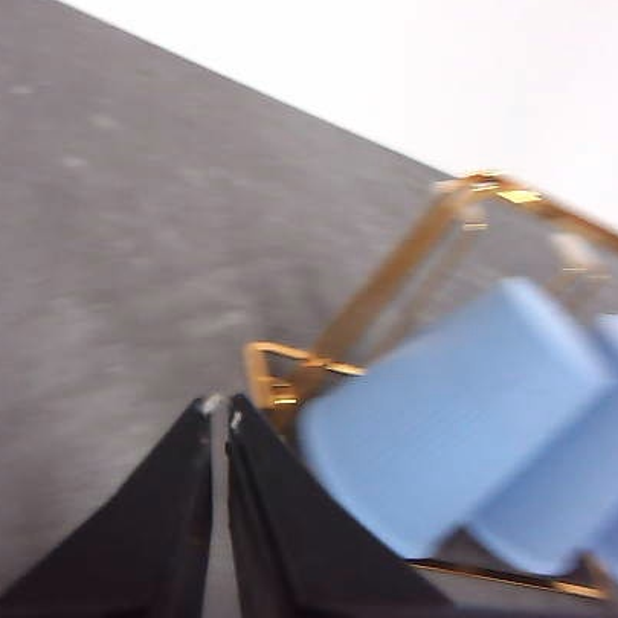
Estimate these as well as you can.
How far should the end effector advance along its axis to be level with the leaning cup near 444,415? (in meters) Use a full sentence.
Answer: The leaning cup near 444,415 lies ahead of the gripper tips, along the gripper axis, by 0.135 m.
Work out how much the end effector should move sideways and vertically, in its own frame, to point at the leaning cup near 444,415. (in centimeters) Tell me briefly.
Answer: Go 9.0 cm right and 9.0 cm down.
